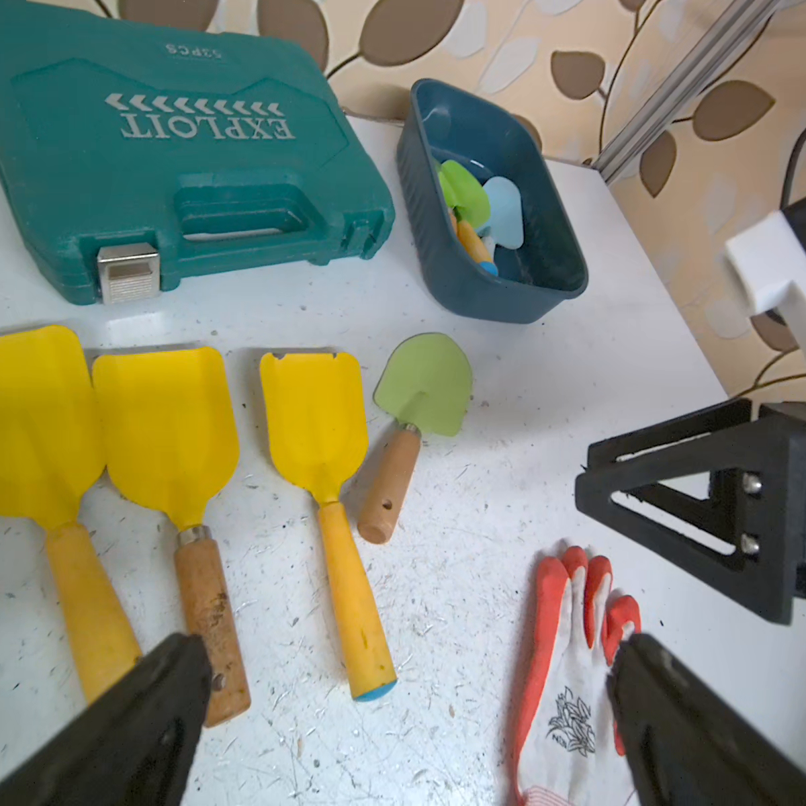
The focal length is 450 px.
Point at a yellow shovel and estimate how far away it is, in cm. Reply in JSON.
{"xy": [160, 393], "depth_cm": 26.4}
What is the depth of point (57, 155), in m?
0.254
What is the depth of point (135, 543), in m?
0.242
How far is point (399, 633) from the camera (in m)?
0.284
